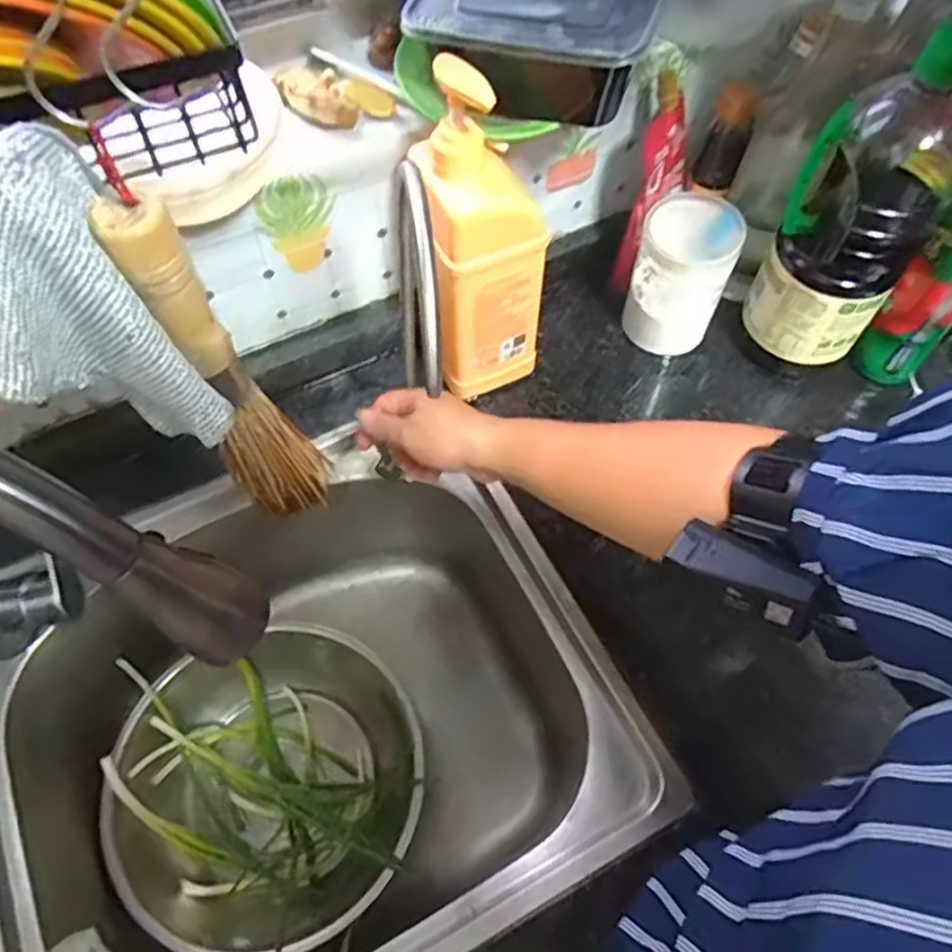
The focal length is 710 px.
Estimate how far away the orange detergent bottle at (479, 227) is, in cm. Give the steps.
Opposite edges: (451, 53), (503, 387)
True size ≈ 26.2 cm
Size in the image = √((503 − 451)² + (387 − 53)²) = 338 px
Depth = focal length × true size / size in the image = 710 × 26.2 / 338 = 55.0 cm
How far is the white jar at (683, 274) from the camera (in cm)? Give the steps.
Opposite edges: (706, 193), (651, 354)
True size ≈ 15.7 cm
Size in the image = √((706 − 651)² + (354 − 193)²) = 170 px
Depth = focal length × true size / size in the image = 710 × 15.7 / 170 = 65.6 cm
